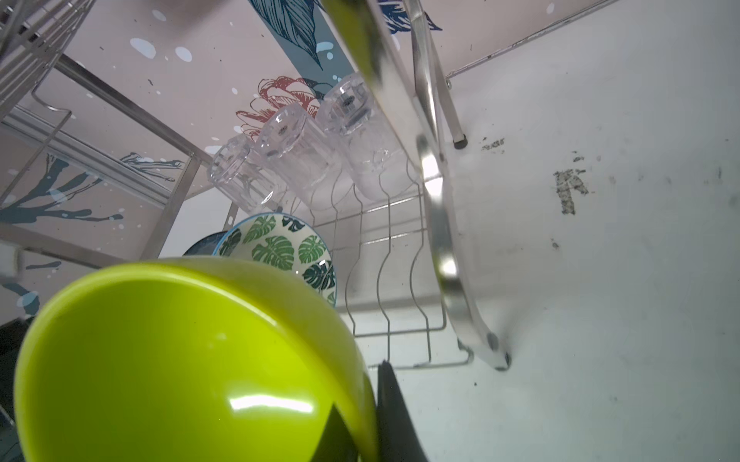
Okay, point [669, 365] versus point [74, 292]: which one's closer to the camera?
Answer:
point [74, 292]
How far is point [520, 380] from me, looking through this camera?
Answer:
I'd estimate 202 mm.
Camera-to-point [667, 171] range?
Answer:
Depth: 213 mm.
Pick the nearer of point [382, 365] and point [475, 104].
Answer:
Pretty sure it's point [382, 365].
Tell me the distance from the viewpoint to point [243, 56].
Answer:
It's about 424 mm away.
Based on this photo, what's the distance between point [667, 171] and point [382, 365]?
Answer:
About 283 mm apart.
